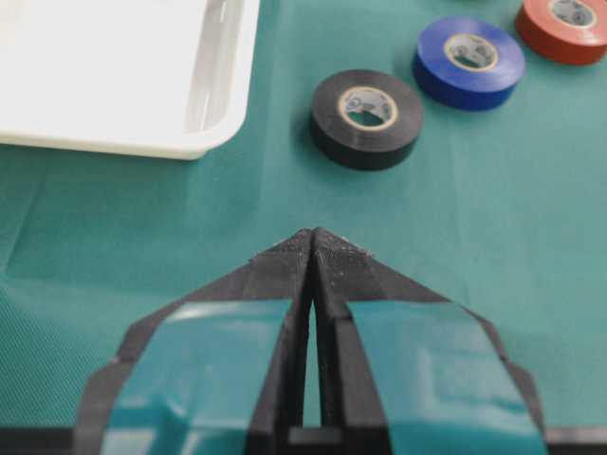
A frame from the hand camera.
Jaw opening for the black tape roll at (353, 144)? 69 millimeters
In the real world, how wide is the blue roll at (469, 63)? 69 millimeters
Say which is nearer to the lens: the black tape roll at (353, 144) or the red roll at (565, 30). the black tape roll
